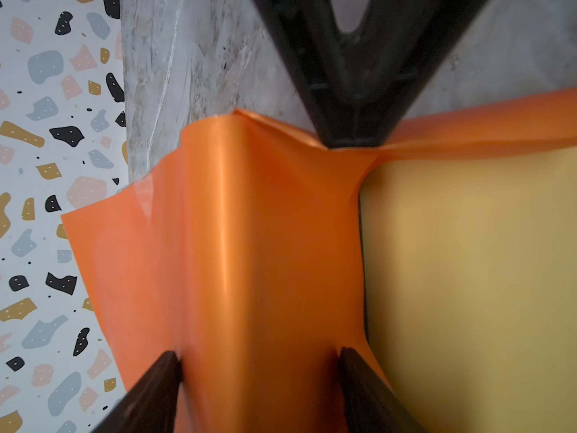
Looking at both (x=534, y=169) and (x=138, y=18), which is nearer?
(x=534, y=169)

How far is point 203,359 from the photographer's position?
0.222ft

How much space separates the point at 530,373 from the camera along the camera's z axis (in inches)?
3.11

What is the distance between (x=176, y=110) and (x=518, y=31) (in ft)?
0.874

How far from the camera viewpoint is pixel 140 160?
34.3 centimetres

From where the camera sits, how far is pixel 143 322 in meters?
0.118

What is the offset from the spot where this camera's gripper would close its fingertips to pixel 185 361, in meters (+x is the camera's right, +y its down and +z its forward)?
(-0.025, -0.007, -0.015)

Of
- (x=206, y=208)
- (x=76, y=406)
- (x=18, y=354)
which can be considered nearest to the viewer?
(x=206, y=208)

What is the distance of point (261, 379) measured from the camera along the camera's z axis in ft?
0.226

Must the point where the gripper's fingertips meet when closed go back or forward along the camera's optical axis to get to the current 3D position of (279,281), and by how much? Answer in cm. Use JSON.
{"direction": "back", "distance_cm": 1.8}

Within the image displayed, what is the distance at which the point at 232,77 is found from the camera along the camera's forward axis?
191 mm

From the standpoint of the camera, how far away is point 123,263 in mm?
127

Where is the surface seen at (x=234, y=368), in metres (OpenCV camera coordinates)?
(-0.015, 0.040, 0.065)

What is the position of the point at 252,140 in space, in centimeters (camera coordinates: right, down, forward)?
(-1.1, -2.0, 6.9)

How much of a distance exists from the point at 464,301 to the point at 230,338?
78mm

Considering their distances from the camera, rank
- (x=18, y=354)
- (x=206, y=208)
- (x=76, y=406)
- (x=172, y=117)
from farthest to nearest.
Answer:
(x=76, y=406)
(x=18, y=354)
(x=172, y=117)
(x=206, y=208)

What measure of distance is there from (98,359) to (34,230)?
227mm

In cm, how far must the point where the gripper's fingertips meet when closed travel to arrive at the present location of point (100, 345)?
46.1

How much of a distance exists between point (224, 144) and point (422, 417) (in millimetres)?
114

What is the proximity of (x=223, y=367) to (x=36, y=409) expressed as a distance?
0.503 meters

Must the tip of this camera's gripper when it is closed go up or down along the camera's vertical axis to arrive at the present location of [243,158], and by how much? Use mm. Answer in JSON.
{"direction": "up", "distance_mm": 69}

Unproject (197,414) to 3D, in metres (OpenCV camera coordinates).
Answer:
(-0.029, 0.058, 0.071)

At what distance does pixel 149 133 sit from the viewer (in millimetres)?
314

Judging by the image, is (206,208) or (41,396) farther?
(41,396)

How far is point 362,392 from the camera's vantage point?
7.4 cm
